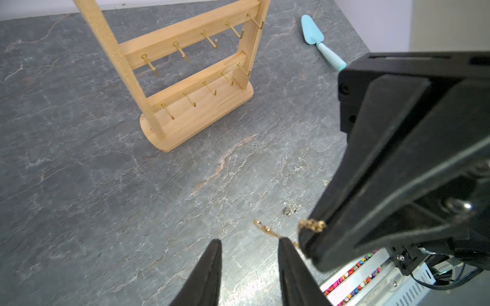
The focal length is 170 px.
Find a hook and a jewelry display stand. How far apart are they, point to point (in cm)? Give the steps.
Hook: pixel (227, 22), depth ≈ 23.7 cm
Jewelry display stand: pixel (181, 110), depth ≈ 35.8 cm
Gap in the image plane ≈ 13.9 cm
Depth gap = 35.8 − 23.7 = 12.1 cm
Distance = √(gap in the image plane² + depth gap²) = √(13.9² + 12.1²) = 18.4 cm
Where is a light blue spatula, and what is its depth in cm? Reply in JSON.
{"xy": [314, 35], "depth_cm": 52.6}
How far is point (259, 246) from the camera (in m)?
0.319
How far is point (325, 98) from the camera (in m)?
0.471
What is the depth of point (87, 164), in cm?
30.3
